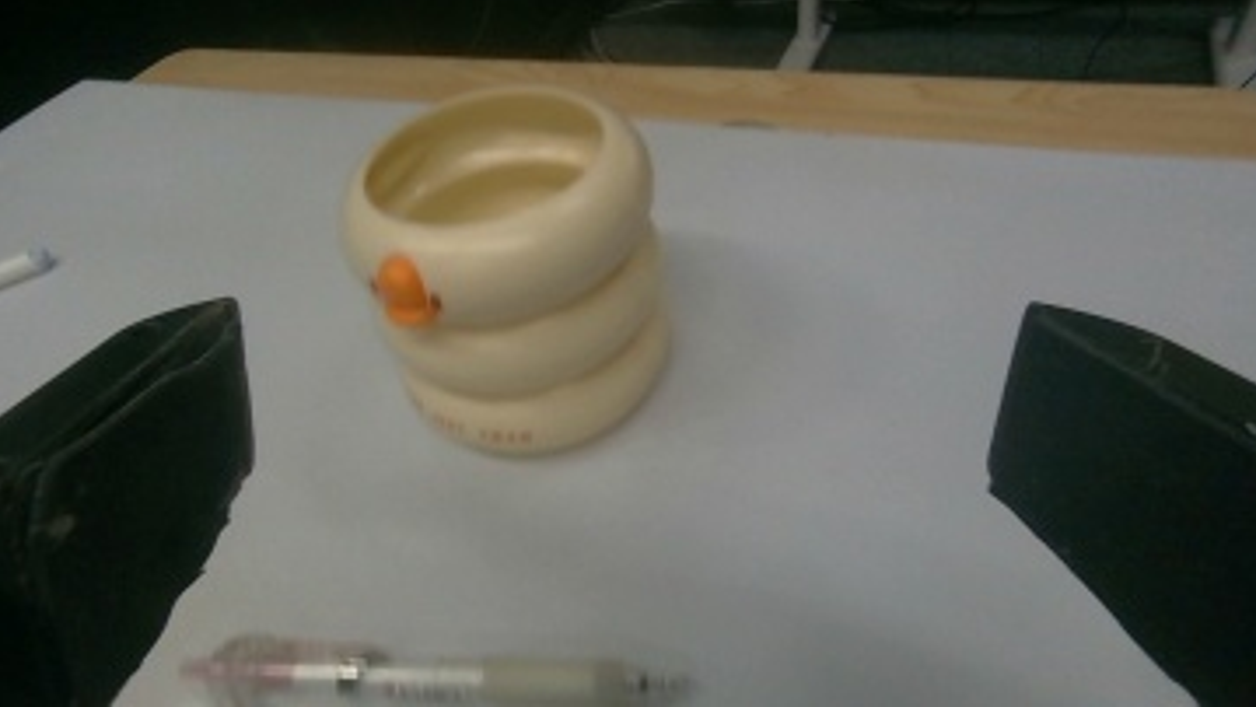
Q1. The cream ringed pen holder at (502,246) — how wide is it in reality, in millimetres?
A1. 93

